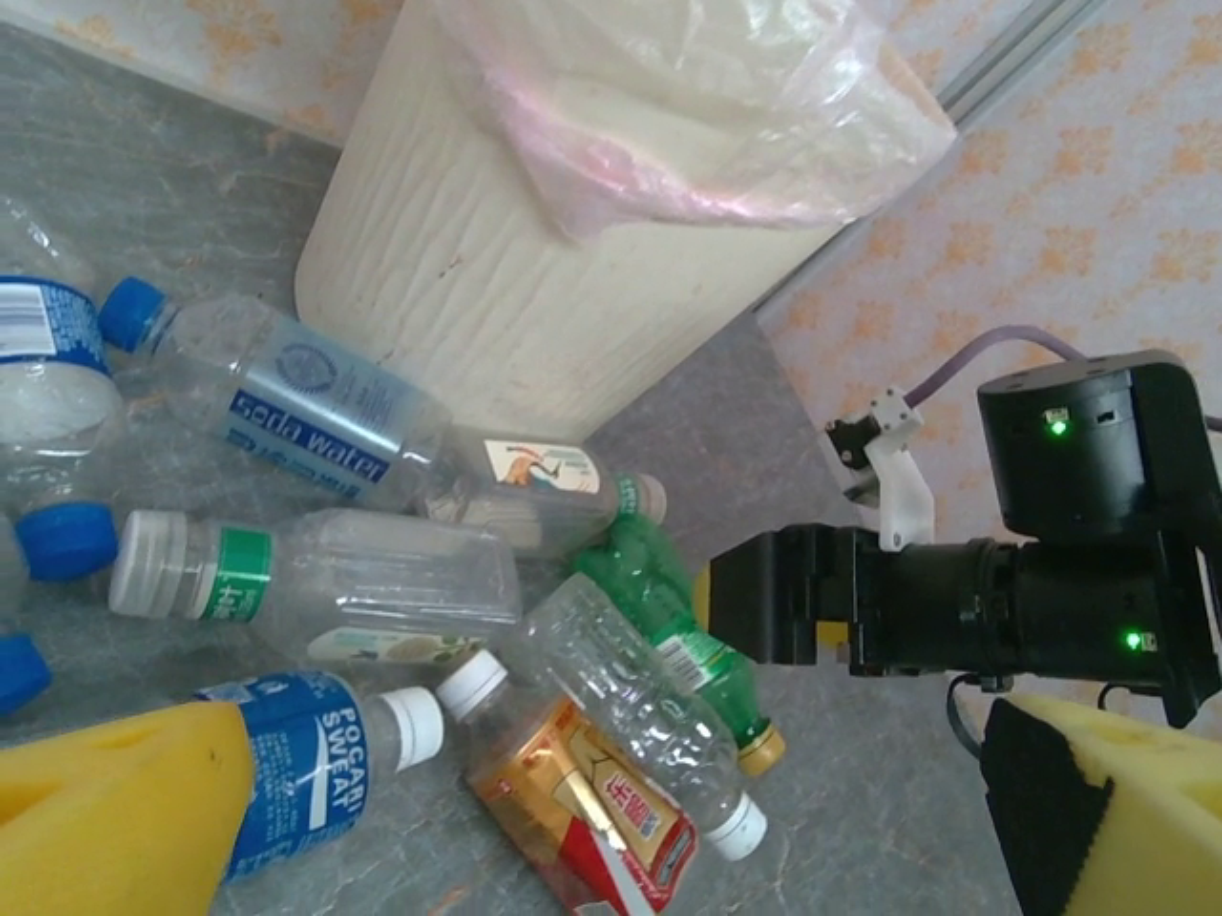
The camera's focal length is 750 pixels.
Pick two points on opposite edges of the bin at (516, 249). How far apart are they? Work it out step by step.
True span: about 21.0 cm
Edges: (342, 160), (694, 349)
Apparent span = sqrt((694 - 342)^2 + (349 - 160)^2) = 400 px
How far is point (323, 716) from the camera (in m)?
0.259
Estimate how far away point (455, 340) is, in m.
0.378
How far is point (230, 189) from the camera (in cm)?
46.7
